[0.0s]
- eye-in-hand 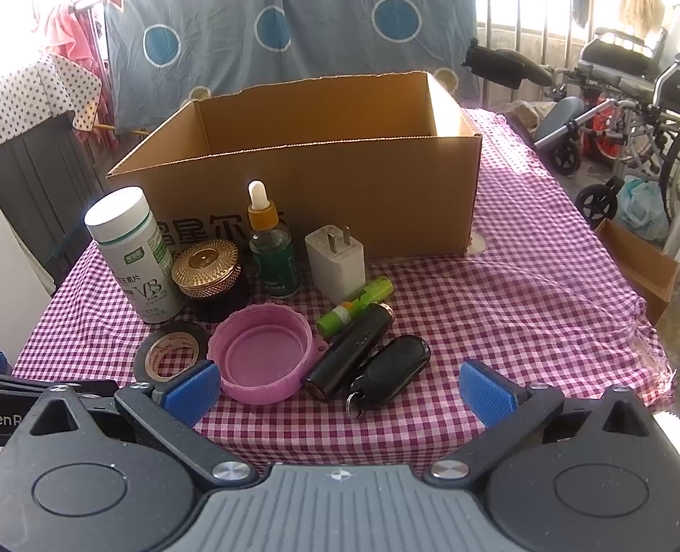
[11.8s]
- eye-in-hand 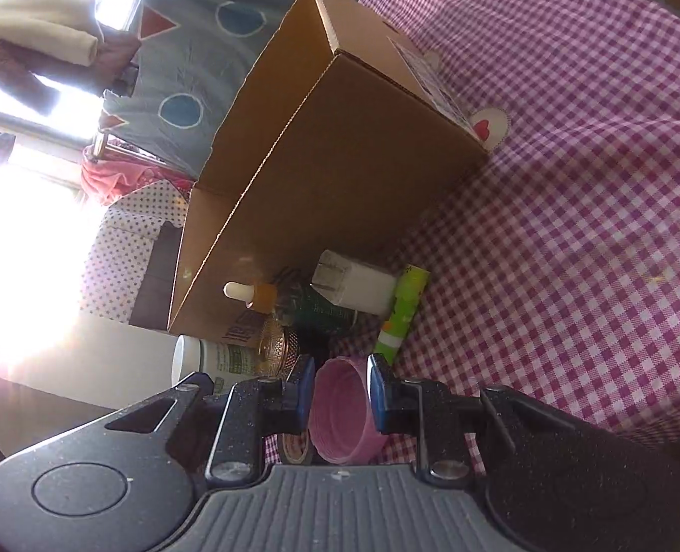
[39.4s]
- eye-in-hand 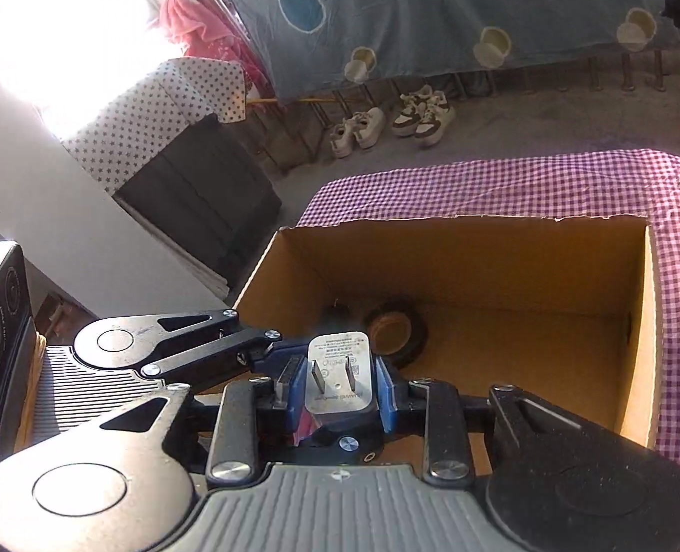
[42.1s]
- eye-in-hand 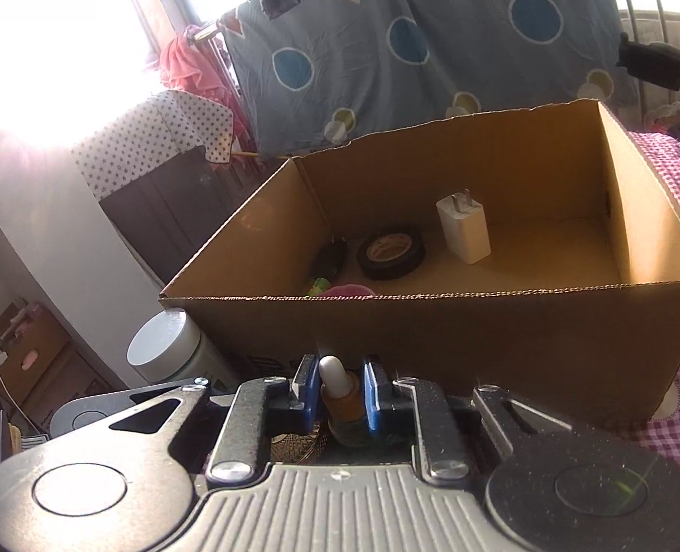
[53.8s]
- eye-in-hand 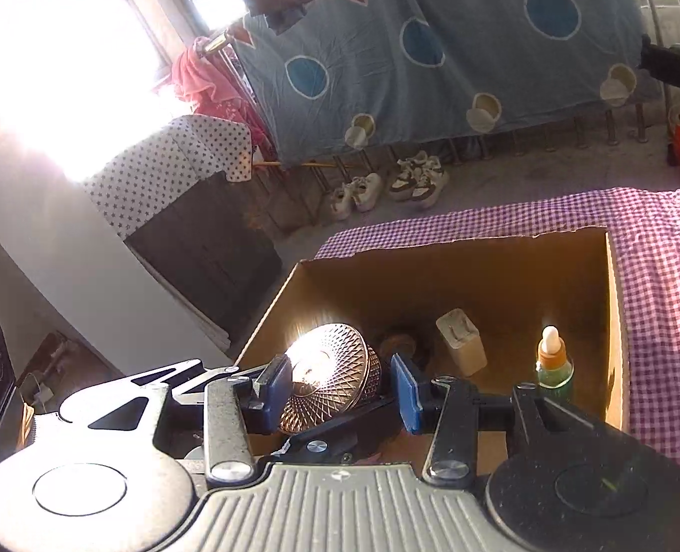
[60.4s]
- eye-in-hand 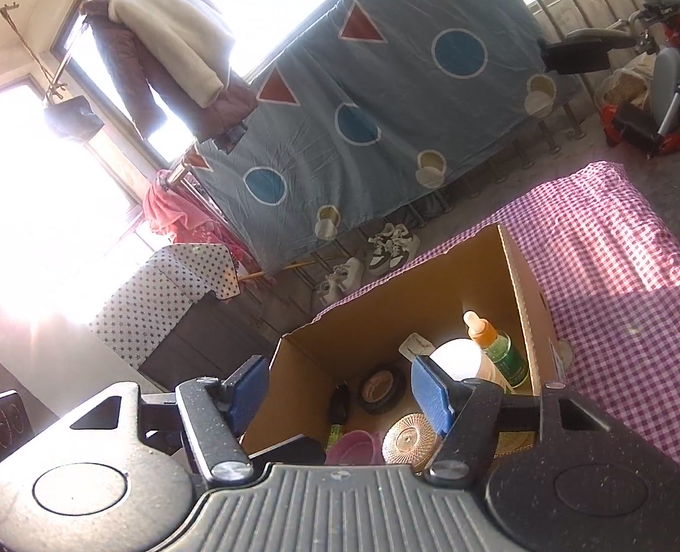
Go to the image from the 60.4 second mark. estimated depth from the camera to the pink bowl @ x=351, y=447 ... 370 millimetres.
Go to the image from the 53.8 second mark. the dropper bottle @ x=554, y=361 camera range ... 206 millimetres.
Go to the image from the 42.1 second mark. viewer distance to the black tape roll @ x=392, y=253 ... 341 millimetres.
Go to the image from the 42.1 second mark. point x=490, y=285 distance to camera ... 269 millimetres.
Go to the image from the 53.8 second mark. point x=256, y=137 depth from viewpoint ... 1670 millimetres.
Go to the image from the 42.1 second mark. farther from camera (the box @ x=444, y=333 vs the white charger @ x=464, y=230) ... The white charger.
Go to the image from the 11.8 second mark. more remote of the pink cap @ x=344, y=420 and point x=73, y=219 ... Point x=73, y=219.
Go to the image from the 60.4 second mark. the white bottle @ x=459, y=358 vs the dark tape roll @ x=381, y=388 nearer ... The white bottle.
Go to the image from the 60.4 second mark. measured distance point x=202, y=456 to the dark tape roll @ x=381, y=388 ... 371 millimetres.
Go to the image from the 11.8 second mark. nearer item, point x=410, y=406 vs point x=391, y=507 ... Point x=391, y=507.
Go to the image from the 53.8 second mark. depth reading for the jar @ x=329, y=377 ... 136 millimetres.
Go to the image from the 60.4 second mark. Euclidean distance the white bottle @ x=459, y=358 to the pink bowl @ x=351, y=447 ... 199 millimetres.
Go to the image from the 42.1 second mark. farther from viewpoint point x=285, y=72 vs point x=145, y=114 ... Point x=285, y=72.
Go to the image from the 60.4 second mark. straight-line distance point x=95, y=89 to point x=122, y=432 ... 2499 millimetres.
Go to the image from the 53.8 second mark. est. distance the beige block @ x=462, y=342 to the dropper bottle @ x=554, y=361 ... 87 millimetres.
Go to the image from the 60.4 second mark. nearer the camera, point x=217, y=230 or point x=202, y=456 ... Point x=202, y=456.
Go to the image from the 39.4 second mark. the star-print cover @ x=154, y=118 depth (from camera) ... 928 millimetres.
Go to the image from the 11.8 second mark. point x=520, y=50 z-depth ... 182 millimetres.
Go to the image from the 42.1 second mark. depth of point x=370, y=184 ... 342 millimetres.
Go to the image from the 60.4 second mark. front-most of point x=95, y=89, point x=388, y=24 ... Point x=388, y=24.
